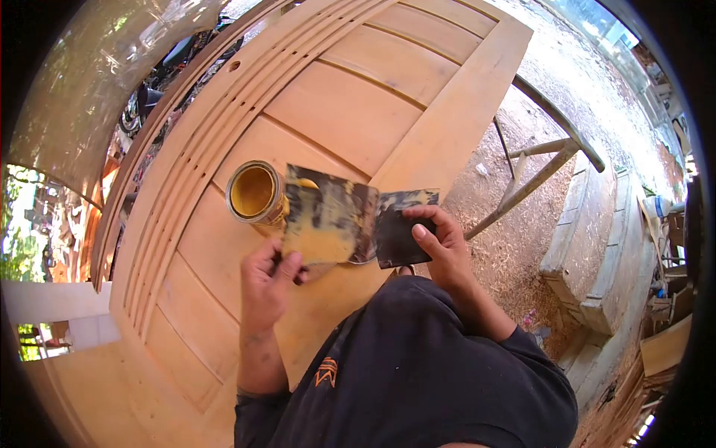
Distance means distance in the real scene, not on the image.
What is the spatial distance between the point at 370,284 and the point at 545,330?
1723 millimetres

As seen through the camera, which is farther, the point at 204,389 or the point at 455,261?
the point at 204,389

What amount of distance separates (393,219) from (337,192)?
8.8 cm

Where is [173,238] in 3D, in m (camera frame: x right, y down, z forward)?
(-0.489, 0.015, 0.492)

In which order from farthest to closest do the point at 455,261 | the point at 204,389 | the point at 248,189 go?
the point at 204,389 > the point at 248,189 > the point at 455,261

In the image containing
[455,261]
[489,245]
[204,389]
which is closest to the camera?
[455,261]

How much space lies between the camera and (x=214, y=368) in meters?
0.45

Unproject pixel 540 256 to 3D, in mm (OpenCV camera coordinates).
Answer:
(1313, 161, 1199)

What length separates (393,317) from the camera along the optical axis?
311 mm

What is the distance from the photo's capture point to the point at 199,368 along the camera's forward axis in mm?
453

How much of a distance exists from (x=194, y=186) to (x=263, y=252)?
43.0 centimetres

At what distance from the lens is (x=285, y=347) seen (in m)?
0.43

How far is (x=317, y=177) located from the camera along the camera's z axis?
0.748 feet

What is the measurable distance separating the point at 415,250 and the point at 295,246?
6.08 inches

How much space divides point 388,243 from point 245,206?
10.95 inches

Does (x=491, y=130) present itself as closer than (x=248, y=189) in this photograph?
No

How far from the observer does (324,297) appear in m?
0.44

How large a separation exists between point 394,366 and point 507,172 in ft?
5.24

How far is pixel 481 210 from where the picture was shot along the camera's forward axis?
4.189 ft

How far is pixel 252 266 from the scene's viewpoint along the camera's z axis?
23.2 centimetres

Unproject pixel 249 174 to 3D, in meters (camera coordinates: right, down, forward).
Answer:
(-0.197, -0.112, 0.399)

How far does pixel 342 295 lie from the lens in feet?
1.42

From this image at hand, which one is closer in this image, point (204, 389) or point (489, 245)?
point (204, 389)
